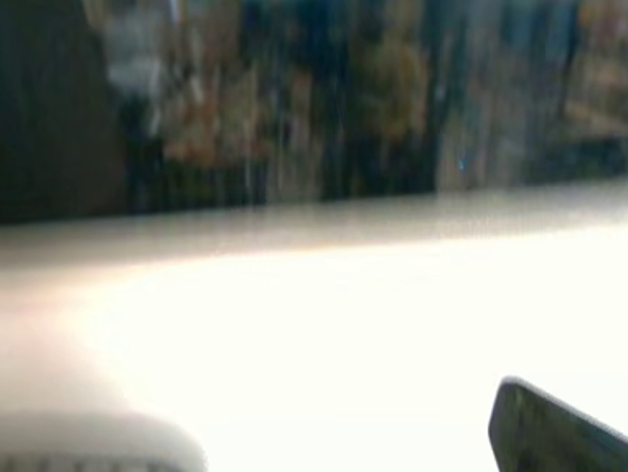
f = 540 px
What is the depth value of point (109, 60) (mm)? Digits only. Answer: 503
Tell me the distance from the viewpoint to point (276, 88). [mm] Digits only. Answer: 527
need distance point (361, 113) to point (276, 88)
[mm] Digits only. Answer: 89
Between point (622, 172) and point (127, 40), which is nearer the lens? Answer: point (127, 40)
Give me the depth of point (139, 350). [mm] Digits only. Answer: 478
So how far is point (109, 60) from point (139, 350) (mm)? Digits only. Answer: 285
